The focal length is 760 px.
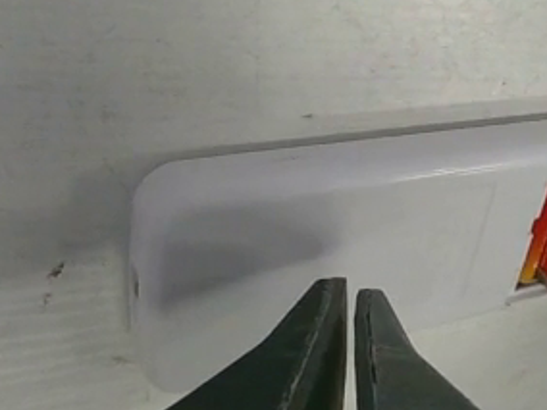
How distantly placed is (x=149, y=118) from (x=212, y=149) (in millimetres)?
16

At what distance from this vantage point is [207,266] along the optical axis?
0.158 meters

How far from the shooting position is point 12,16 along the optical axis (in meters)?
0.130

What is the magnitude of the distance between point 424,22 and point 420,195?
0.039 meters

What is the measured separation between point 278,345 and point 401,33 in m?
0.084

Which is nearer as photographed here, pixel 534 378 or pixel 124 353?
pixel 124 353

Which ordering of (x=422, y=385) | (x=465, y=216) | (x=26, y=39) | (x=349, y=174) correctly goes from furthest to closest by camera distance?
1. (x=465, y=216)
2. (x=349, y=174)
3. (x=26, y=39)
4. (x=422, y=385)

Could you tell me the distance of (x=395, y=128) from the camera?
17.7cm

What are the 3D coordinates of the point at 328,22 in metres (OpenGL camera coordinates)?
(0.011, 0.037, -0.154)

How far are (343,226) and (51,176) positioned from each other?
61 mm

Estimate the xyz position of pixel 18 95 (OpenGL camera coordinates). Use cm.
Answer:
(-4.4, 1.9, -13.8)

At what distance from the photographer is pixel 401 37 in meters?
0.163

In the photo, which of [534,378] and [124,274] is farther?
[534,378]

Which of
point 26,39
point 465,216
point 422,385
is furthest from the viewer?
point 465,216

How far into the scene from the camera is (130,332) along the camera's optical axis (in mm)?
177

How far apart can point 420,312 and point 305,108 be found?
6.8 centimetres

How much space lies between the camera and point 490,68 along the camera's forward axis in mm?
179

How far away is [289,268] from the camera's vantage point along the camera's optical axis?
168 mm

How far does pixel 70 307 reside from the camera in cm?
16.7

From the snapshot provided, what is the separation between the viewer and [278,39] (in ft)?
0.499

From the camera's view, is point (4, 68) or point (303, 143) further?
point (303, 143)

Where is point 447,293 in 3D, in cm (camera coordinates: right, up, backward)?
(4.6, -2.4, -19.8)

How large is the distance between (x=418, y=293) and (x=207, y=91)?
0.079 meters
